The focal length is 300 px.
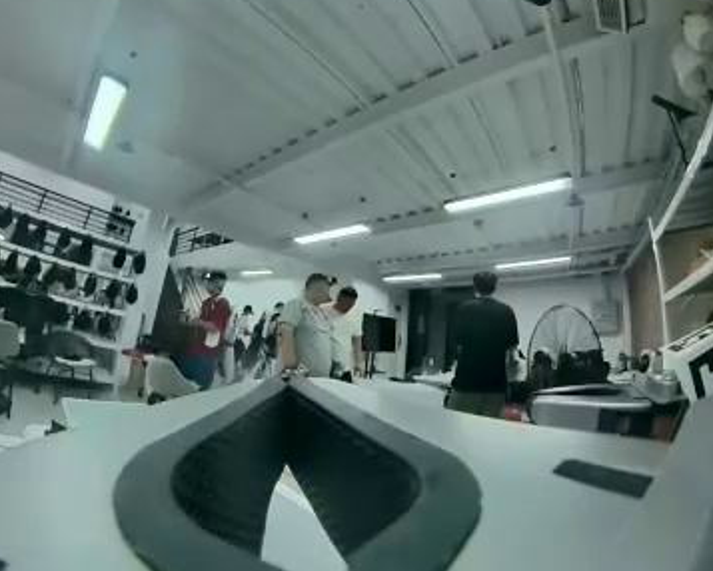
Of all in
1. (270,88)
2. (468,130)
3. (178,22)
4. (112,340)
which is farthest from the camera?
(112,340)

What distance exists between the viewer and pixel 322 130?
2.402m

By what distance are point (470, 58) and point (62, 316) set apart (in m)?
4.337

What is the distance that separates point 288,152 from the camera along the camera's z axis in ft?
8.705

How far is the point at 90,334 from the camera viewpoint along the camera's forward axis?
257.0 centimetres

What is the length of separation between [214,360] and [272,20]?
312.9 cm

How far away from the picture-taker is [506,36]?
147.4cm

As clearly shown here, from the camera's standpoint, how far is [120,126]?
2126 mm

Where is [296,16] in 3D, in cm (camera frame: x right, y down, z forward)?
(-27.7, -158.8, 133.5)

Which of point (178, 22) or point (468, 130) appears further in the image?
point (468, 130)

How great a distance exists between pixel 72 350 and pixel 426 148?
13.238 ft

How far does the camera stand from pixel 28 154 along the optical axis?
6.907 feet

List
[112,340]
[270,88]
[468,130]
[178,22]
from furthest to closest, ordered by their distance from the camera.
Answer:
[112,340]
[468,130]
[270,88]
[178,22]

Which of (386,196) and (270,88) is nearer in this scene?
(270,88)

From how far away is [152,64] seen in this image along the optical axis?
1.505 m

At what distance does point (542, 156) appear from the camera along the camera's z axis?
105.73 inches

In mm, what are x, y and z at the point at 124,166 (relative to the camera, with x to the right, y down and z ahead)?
(-2865, -1430, 2836)

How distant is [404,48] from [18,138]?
447.0 cm

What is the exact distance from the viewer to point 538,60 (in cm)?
145.9

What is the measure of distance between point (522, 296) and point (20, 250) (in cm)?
668.6

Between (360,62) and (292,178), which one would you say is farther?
(292,178)

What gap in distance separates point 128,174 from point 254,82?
256.3cm

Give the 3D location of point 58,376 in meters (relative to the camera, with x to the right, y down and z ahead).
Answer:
(-2.952, 1.119, 2.176)
